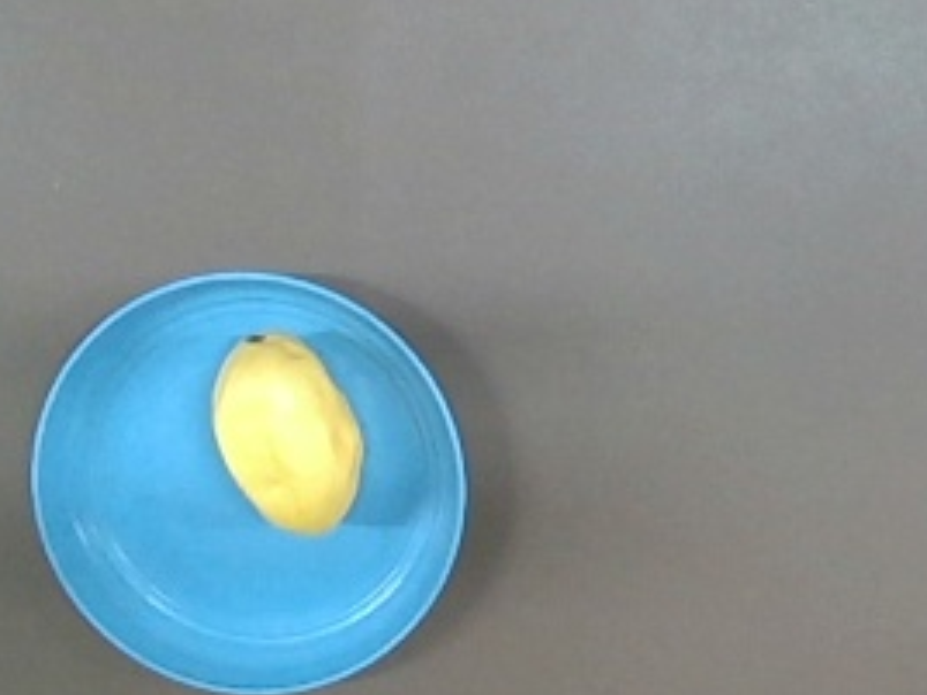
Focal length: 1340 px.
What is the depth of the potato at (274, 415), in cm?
57.1
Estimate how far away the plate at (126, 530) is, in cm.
60.8
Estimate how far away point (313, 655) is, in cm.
62.5
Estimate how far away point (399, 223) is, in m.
0.62
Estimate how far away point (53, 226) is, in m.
0.62
